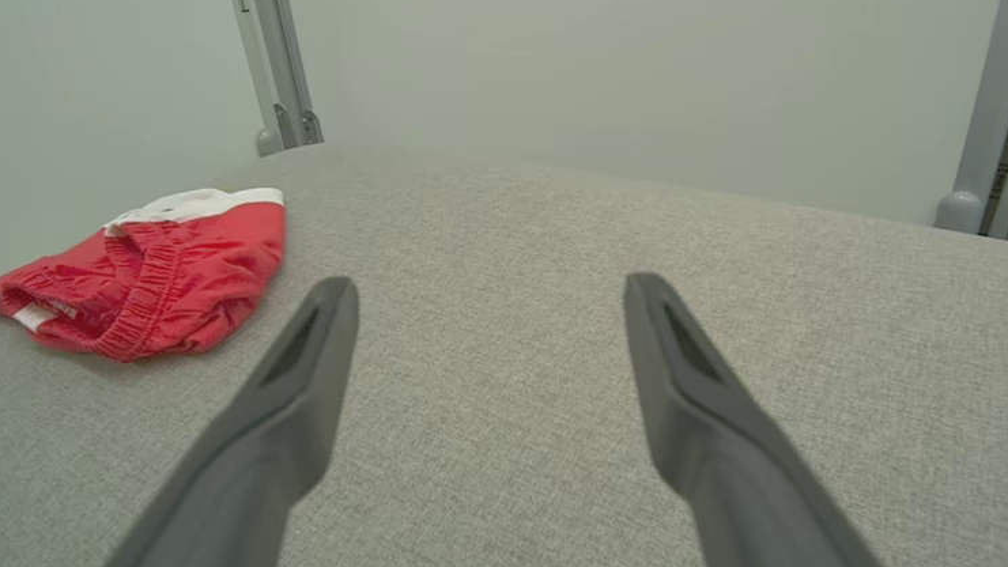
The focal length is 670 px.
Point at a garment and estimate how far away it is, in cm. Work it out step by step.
Position in the image: (148, 278)
Edges: (42, 343), (285, 224)
Size in pixels = sqrt((285 - 42)^2 + (343 - 224)^2) = 271 px
Actual size ≈ 15.8 cm
Depth = focal length * actual size / size in pixels = 670 * 15.8 / 271 = 39.1 cm
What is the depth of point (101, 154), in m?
0.886
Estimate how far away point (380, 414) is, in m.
0.304
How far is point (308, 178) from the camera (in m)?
0.575
